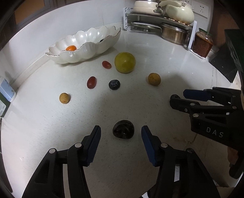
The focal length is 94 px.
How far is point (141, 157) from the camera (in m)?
0.114
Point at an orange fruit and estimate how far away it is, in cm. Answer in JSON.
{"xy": [71, 48], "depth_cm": 26.1}
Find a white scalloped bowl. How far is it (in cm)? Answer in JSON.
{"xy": [94, 50], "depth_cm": 21.7}
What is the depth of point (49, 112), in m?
0.163
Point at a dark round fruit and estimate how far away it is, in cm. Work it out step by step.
Position in the image: (123, 131)
Edges: (113, 127), (134, 131)
Size in the image = sqrt((134 - 113)^2 + (131 - 127)^2) = 21 px
Actual size ≈ 2.9 cm
Distance from the camera = focal length * actual size / size in the image = 94 * 2.9 / 21 = 13.0 cm
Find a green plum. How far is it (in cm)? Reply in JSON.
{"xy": [125, 62], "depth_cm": 18.1}
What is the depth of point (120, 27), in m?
0.468
